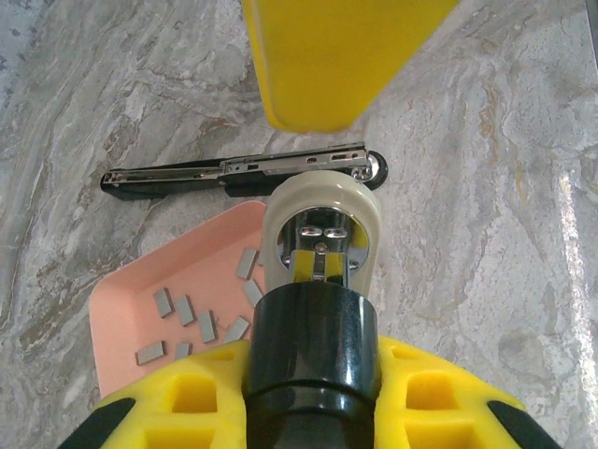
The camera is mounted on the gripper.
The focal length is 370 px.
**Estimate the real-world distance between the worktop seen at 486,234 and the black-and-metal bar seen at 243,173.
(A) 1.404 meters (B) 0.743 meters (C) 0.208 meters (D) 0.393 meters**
(C)

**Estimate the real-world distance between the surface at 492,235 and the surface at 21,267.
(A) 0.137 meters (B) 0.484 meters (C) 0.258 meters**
(B)

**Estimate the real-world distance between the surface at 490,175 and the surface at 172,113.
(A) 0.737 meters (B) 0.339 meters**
(B)

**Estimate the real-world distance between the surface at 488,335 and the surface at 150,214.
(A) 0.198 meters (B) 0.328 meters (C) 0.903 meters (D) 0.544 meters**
(B)

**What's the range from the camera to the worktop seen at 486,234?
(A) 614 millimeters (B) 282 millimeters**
(B)

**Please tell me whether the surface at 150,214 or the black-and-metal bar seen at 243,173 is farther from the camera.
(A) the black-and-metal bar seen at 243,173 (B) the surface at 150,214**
(B)

